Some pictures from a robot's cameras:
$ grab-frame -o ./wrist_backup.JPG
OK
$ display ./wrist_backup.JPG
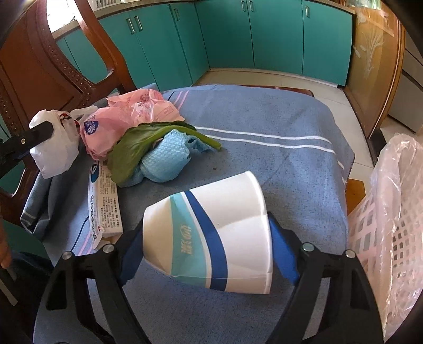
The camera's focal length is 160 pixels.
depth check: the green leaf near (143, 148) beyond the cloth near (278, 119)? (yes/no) No.
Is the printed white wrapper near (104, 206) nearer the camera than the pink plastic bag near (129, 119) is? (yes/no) Yes.
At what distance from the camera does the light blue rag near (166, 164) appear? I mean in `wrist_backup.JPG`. 14.2 centimeters.
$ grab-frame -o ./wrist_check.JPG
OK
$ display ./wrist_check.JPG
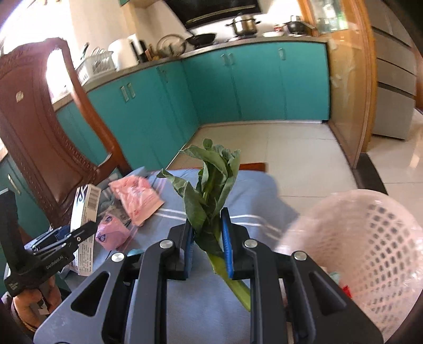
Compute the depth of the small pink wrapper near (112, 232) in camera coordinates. 24.1 centimeters.
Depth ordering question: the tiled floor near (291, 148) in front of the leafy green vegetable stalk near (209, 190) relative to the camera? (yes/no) No.
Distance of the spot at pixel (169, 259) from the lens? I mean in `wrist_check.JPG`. 7.0 centimeters.
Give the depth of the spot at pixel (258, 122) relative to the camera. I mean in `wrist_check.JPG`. 141.4 centimeters.
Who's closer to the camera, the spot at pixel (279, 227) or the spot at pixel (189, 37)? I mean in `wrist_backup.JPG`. The spot at pixel (279, 227).
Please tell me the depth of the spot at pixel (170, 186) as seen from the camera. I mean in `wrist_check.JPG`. 35.7 centimeters.
